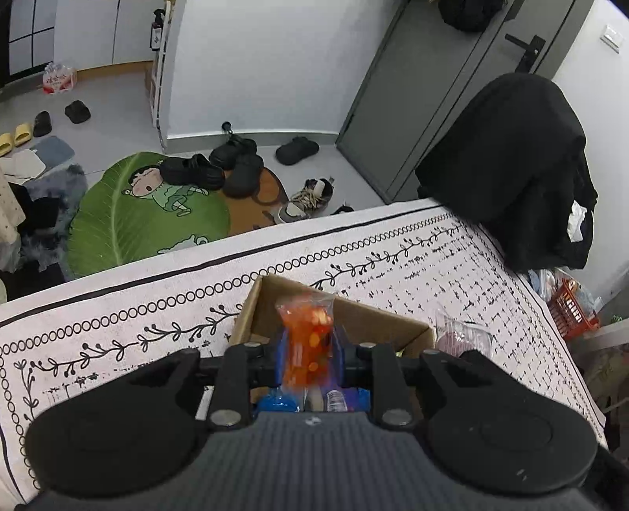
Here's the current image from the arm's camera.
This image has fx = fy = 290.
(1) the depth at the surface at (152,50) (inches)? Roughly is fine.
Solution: Close to 35 inches.
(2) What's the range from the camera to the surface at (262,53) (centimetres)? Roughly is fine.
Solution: It's 89 centimetres away.
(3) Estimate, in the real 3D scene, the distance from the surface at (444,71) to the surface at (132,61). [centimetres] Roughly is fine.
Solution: approx 197 centimetres
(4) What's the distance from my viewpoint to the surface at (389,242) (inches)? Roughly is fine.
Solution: I'd say 16 inches.
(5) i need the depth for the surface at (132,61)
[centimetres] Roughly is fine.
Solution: 140 centimetres, roughly.
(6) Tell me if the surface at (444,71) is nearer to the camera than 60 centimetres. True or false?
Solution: False.
